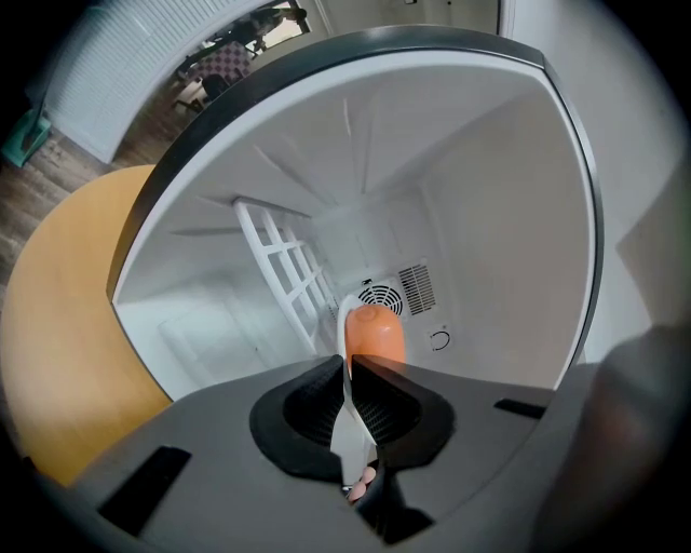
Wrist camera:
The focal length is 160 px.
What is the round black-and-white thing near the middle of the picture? A round vent grille
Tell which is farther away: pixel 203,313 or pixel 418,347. Pixel 418,347.
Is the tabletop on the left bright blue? No, it's a light wood colour.
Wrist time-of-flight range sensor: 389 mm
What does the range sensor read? 389 mm
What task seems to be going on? The gripper seems to be moving an orange object into or out of a small white-lined fridge.
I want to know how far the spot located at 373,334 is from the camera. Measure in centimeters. 11.7 cm.
